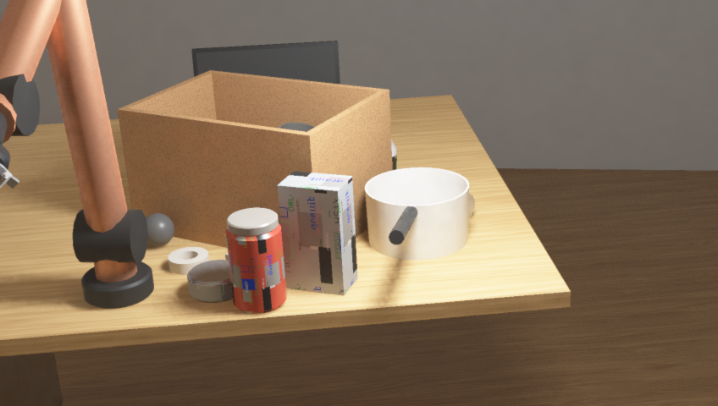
The can at (210, 282) lies at roughly 1.57 meters from the camera.
By my estimate, the ball at (159, 229) is 1.75 meters from the camera.
Weighing the jar at (256, 260) against pixel (635, 346) for camera distance, the nearer is the jar at (256, 260).
Pixel (659, 217) has a depth from the camera of 3.66 meters.
Between pixel (247, 111) and pixel (444, 314), the nearer to the camera turns out to be pixel (444, 314).
Pixel (17, 52) has a depth from the camera of 1.35 meters.
In this photo, of pixel (215, 112) and pixel (234, 145), the more distant one is pixel (215, 112).
